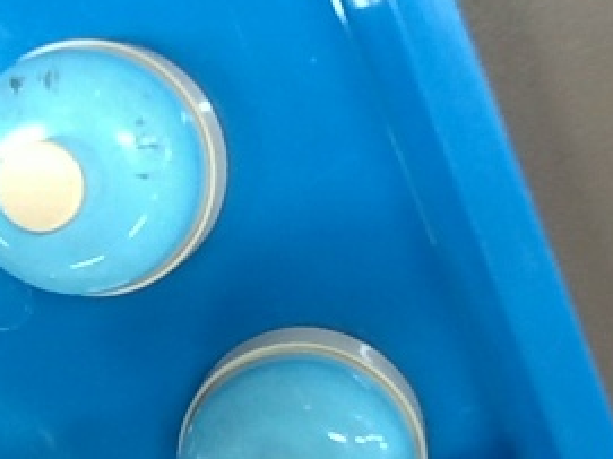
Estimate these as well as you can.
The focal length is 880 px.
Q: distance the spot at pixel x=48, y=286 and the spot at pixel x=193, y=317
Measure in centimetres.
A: 4.3 centimetres
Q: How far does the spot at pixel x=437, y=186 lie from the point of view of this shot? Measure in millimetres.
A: 207 millimetres
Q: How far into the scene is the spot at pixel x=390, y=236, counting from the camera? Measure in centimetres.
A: 22.7 centimetres
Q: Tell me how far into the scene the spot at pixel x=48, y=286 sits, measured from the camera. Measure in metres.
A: 0.209 metres
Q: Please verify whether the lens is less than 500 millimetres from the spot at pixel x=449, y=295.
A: Yes
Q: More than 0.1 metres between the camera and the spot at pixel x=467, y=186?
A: Yes
